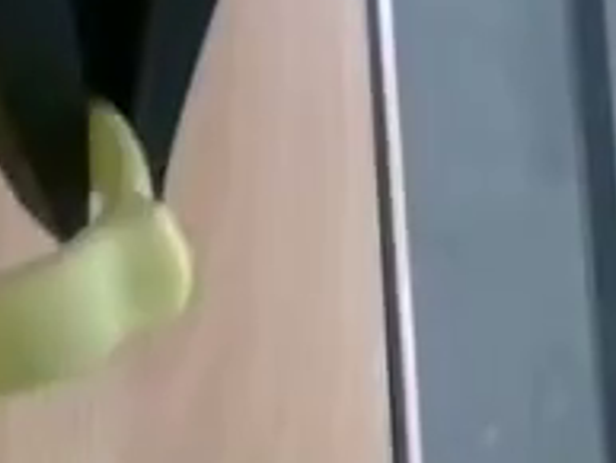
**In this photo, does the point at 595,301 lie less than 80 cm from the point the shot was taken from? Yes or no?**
No.

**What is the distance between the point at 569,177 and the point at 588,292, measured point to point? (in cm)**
Around 19 cm, point to point.

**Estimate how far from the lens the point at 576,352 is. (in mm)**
I'd estimate 1715 mm.

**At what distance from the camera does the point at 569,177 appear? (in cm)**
The depth is 177 cm.

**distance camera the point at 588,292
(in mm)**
1752 mm, roughly.

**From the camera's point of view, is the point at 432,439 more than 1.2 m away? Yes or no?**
Yes.

